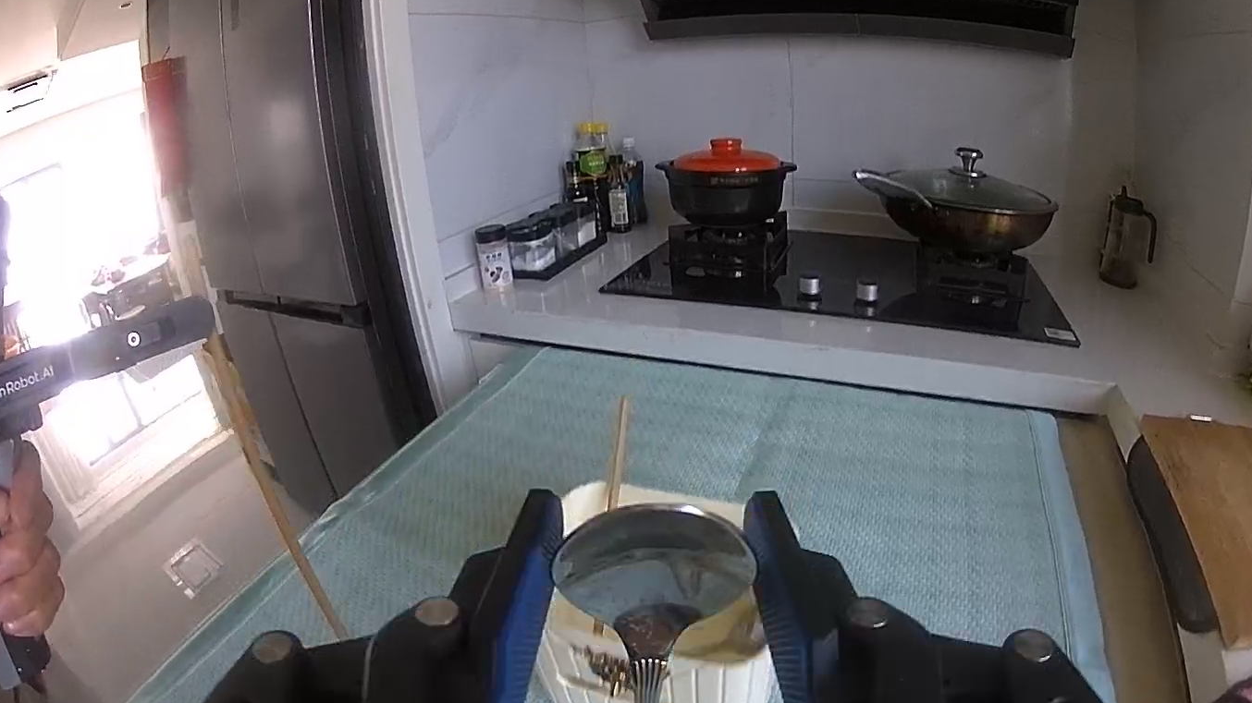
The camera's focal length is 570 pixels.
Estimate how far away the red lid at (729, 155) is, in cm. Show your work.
Actual size ≈ 16.3 cm
Edge pixels: (681, 155), (773, 155)
Size in pixels = 773 − 681 = 92 px
Depth = focal length × actual size / size in pixels = 570 × 16.3 / 92 = 101.0 cm
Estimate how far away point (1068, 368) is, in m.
0.596
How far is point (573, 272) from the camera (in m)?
1.033
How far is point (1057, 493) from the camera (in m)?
0.484
